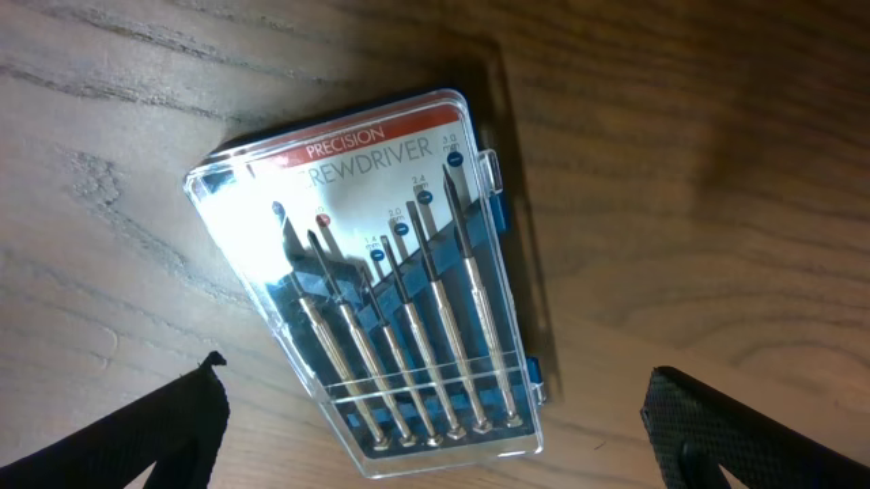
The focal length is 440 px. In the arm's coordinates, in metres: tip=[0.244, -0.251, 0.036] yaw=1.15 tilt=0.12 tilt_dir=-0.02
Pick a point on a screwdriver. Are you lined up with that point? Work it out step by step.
Screwdriver: pixel (479, 292)
Spot straight below the gripper: (425, 287)
Error right in the image ≈ 0.016 m
Error up in the image ≈ -0.002 m
Image right, in the arm's axes = (cos(yaw), sin(yaw)) = (cos(1.15), sin(1.15)) = (0.408, 0.913)
Image up, in the arm's axes = (-sin(yaw), cos(yaw)) = (-0.913, 0.408)
Move = error right × image right + error up × image up = 0.016 × (0.408, 0.913) + (-0.002) × (-0.913, 0.408) = (0.008, 0.014) m
Goal = tip + move = (0.244, -0.251) + (0.008, 0.014) = (0.252, -0.237) m
Distance to move = √(0.008² + 0.014²) = 0.016 m
Lined up (within 0.02 m)? 0.016 < 0.02, so yes
